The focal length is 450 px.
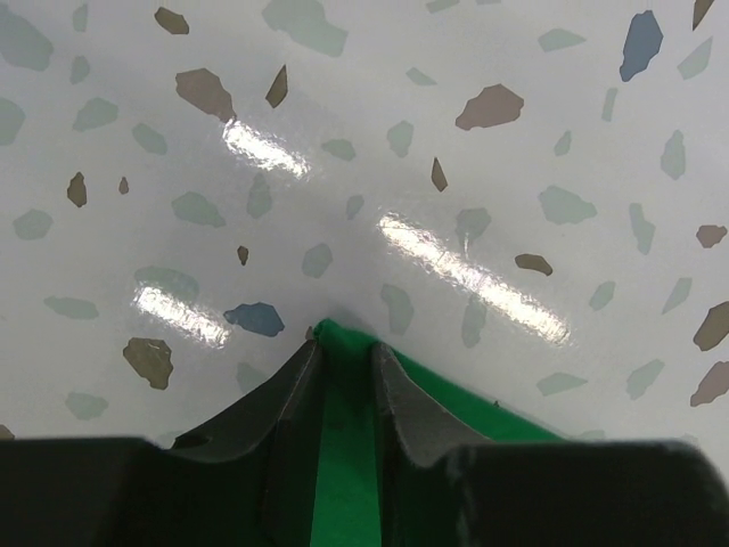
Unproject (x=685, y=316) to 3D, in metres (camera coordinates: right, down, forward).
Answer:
(0.114, 0.014, 0.160)

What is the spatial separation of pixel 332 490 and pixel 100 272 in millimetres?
109

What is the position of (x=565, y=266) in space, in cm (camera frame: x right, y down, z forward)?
(6.7, -0.4, 15.4)

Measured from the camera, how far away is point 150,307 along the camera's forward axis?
14.6 centimetres

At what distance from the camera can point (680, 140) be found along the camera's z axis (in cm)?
14.9

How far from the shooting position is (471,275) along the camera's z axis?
5.98 inches

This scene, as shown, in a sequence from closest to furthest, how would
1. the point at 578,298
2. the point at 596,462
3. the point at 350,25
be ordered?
the point at 596,462 < the point at 350,25 < the point at 578,298

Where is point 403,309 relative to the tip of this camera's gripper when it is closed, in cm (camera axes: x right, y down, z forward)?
(1.9, -1.3, 0.4)

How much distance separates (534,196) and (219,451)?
0.413 ft

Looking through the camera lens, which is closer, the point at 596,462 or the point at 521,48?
the point at 596,462

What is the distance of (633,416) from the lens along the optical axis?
0.166 meters

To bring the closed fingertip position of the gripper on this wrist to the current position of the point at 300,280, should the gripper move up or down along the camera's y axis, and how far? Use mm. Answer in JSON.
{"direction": "up", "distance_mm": 23}

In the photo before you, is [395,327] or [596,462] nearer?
[596,462]

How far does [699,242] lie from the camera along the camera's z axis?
15.6 cm

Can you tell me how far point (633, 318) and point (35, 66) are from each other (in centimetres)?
21.2

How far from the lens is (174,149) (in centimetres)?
13.8

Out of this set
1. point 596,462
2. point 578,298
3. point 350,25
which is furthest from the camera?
point 578,298

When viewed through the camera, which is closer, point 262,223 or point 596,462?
point 596,462

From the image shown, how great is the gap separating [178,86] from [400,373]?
0.358 ft

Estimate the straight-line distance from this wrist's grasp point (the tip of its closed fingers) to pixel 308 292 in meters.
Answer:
0.023

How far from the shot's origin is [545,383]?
16.1cm

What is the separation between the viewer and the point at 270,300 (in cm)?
14.8

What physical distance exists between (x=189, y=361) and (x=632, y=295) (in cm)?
15.7

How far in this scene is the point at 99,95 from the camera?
0.134 meters

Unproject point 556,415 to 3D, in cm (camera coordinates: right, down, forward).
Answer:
(6.8, 5.1, 16.3)

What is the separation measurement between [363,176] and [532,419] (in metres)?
0.107

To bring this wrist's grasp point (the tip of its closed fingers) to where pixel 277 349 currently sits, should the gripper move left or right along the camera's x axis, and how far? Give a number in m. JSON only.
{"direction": "left", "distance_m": 0.024}
